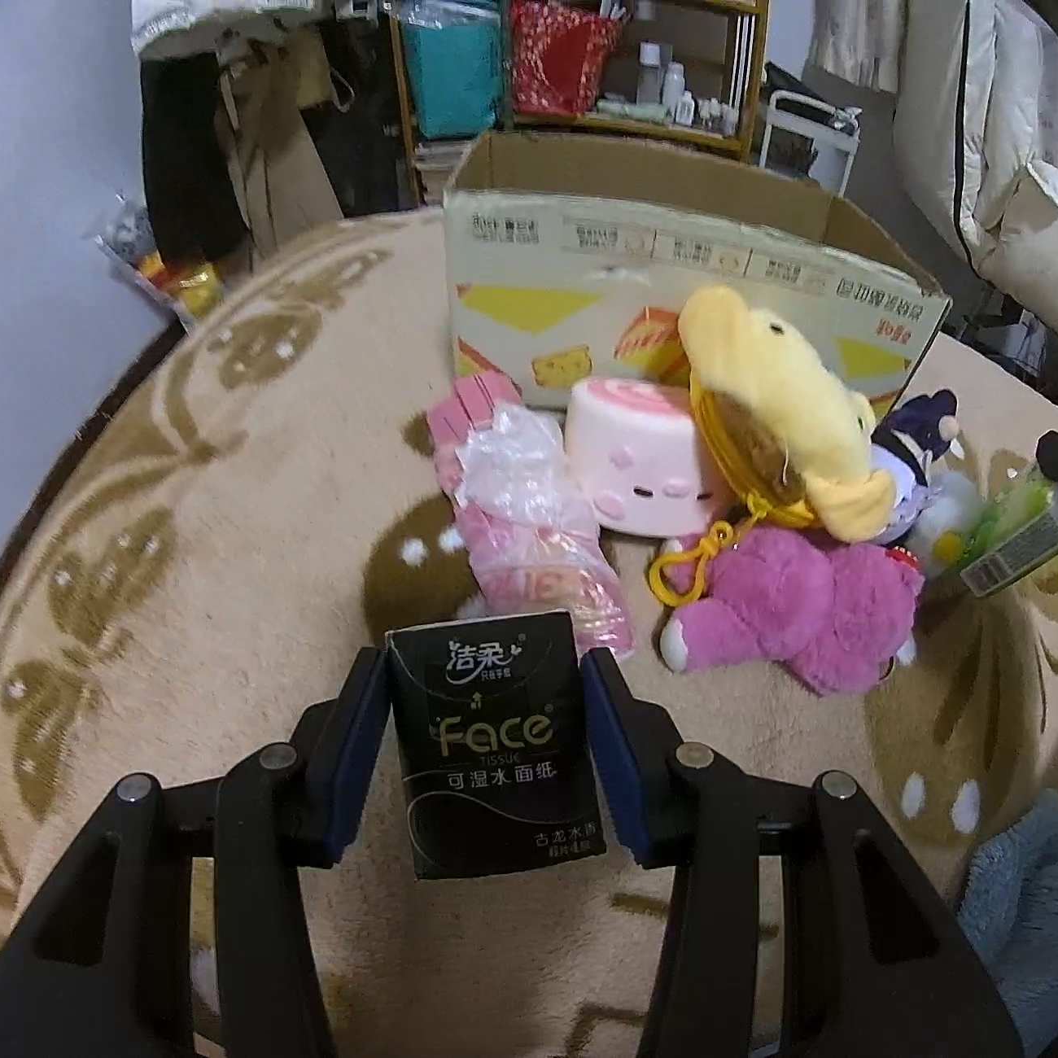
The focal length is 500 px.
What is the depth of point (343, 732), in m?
0.083
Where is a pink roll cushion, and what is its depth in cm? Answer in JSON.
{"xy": [637, 457], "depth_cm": 18.1}
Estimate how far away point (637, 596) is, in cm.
20.3
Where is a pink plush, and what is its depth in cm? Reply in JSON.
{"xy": [802, 611], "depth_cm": 15.8}
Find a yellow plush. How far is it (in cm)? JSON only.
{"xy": [777, 391], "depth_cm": 14.3}
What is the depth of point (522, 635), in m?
0.116
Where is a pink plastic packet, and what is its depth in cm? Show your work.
Pixel: (532, 527)
Edge pixels: (470, 565), (594, 519)
Span in the image = √((594 − 470)² + (565 − 519)²) = 132 px
True span ≈ 5.1 cm
Distance = focal length × true span ÷ span in the image = 500 × 5.1 ÷ 132 = 19.3 cm
